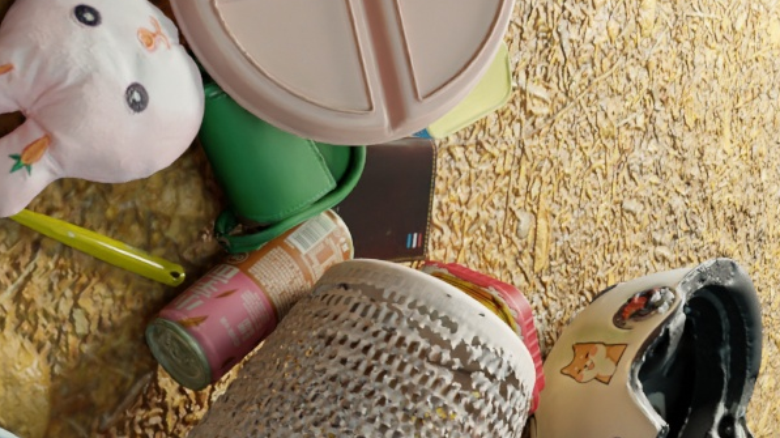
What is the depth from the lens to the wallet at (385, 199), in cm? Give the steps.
Opposite edges: (399, 139), (399, 262)
Real size parallel to the image plane ≈ 9.0 cm
Size in pixels = 262 − 139 = 123 px
Focal length ≈ 1200 px
Depth = focal length × real size / size in pixels = 1200 × 9.0 / 123 = 87.8 cm
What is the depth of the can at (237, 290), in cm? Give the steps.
Opposite edges: (163, 368), (339, 215)
Real size parallel to the image plane ≈ 15.2 cm
Size in pixels = √((339 − 163)² + (368 − 215)²) = 233 px
Depth = focal length × real size / size in pixels = 1200 × 15.2 / 233 = 78.3 cm
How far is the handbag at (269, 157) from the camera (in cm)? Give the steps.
Opposite edges: (226, 92), (228, 252)
Real size parallel to the image plane ≈ 10.1 cm
Size in pixels = √((228 − 226)² + (252 − 92)²) = 160 px
Depth = focal length × real size / size in pixels = 1200 × 10.1 / 160 = 75.8 cm
